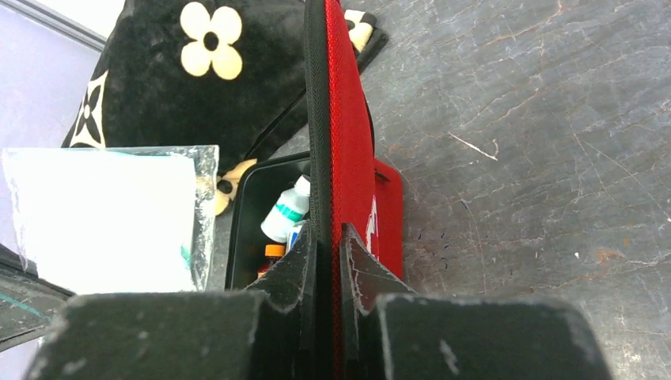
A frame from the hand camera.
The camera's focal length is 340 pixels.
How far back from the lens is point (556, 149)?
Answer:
34.7 centimeters
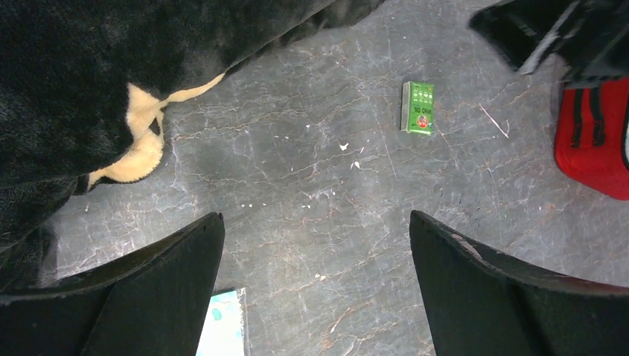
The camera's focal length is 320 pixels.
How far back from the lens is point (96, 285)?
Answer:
7.0 centimeters
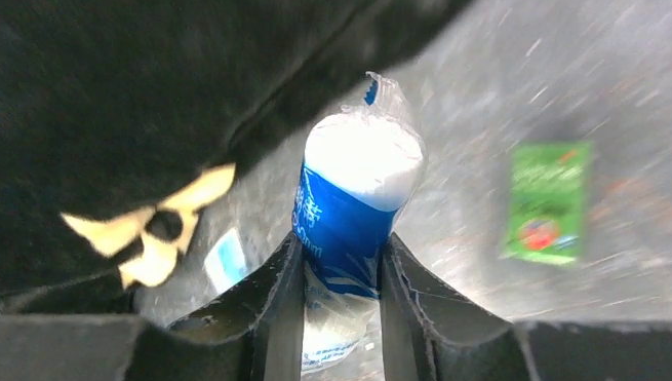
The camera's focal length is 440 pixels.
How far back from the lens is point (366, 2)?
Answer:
25.4 centimeters
